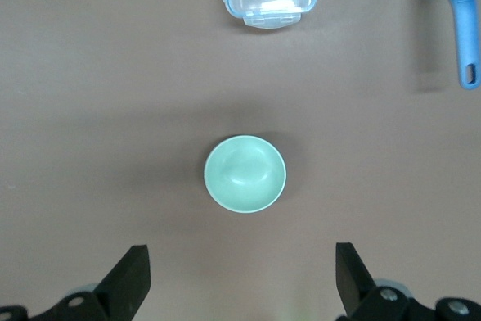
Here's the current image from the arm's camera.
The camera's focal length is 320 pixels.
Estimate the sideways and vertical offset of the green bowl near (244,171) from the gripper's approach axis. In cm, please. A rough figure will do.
left by 2, then down by 5
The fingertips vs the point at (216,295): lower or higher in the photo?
higher
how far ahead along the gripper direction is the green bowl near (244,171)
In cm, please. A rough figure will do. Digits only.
40
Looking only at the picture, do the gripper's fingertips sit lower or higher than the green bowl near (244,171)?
lower
